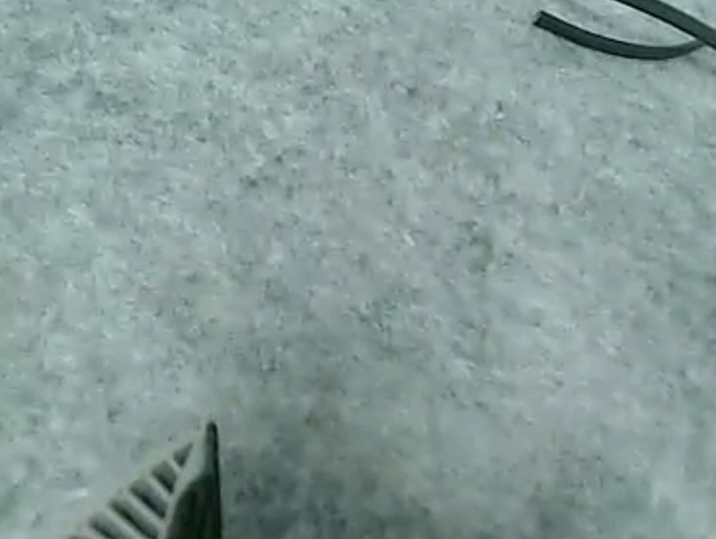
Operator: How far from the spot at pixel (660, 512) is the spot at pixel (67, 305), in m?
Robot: 0.149 m
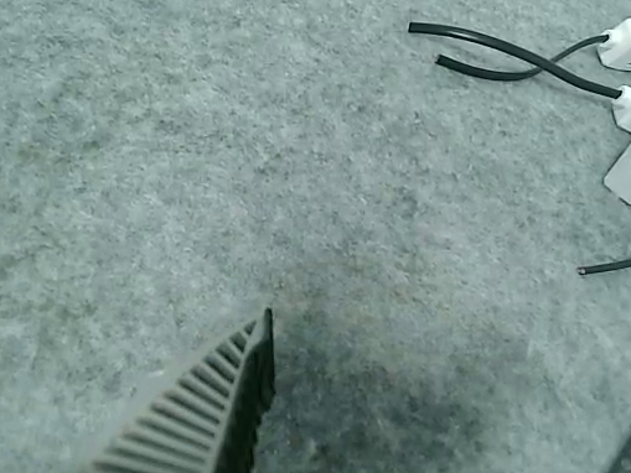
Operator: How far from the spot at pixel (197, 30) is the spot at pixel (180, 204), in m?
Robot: 0.086 m
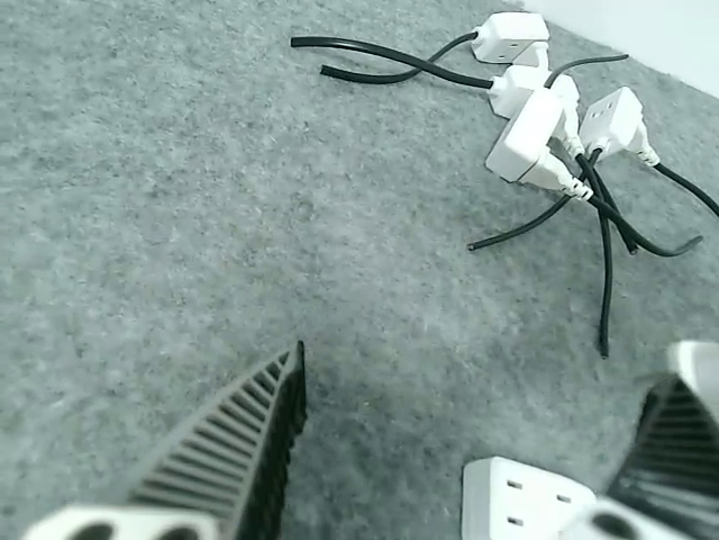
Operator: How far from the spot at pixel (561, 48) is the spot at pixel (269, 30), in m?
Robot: 0.256 m
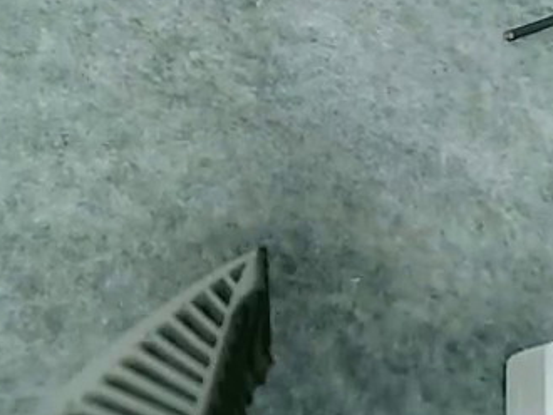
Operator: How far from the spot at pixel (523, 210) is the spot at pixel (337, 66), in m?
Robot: 0.068 m
